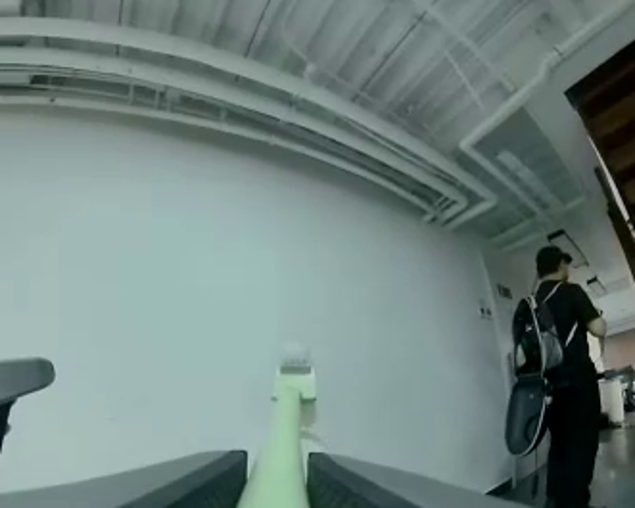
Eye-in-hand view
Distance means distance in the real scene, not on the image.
The segment joining the spot at pixel (x=501, y=288) and the spot at pixel (x=490, y=397) has a length of 1.27 m.
The segment joining the spot at pixel (x=352, y=200) and the spot at pixel (x=490, y=225) has a length of 1.83 m.
The segment joining the spot at pixel (x=142, y=148) and the spot at pixel (x=309, y=248) has a length of 1.03 m.
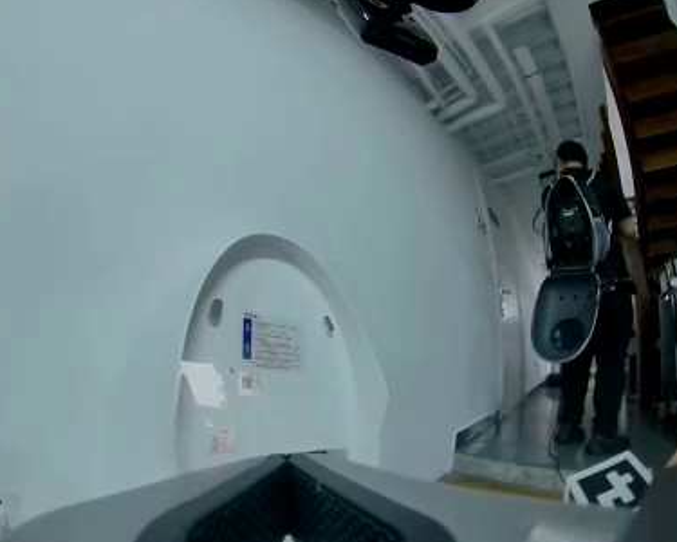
The segment joining the raised lid at (x=280, y=360) and the spot at pixel (x=511, y=228) has a length of 3.66 m.
The segment joining the spot at pixel (x=416, y=80) and the spot at pixel (x=100, y=313) has a length of 2.33 m.
The segment joining the spot at pixel (x=174, y=223) and the spot at pixel (x=378, y=91) has a length of 1.36 m.
